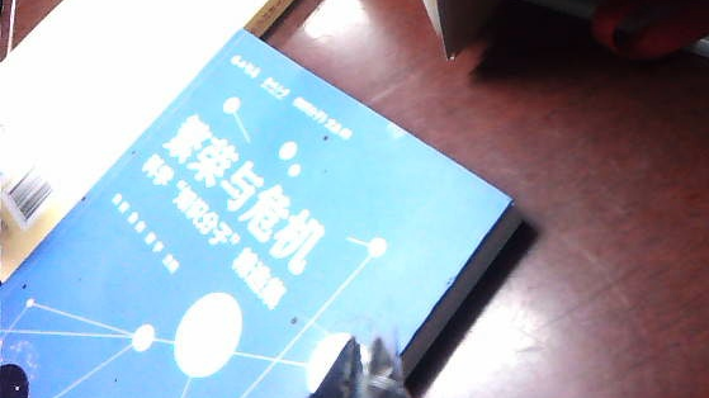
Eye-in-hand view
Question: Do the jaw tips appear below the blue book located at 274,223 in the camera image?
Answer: Yes.

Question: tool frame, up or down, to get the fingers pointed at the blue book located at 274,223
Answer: Down.

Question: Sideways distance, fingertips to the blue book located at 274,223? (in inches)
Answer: Left: 1.8 in.

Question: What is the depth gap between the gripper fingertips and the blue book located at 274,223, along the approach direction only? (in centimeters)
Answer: 10.3 cm.

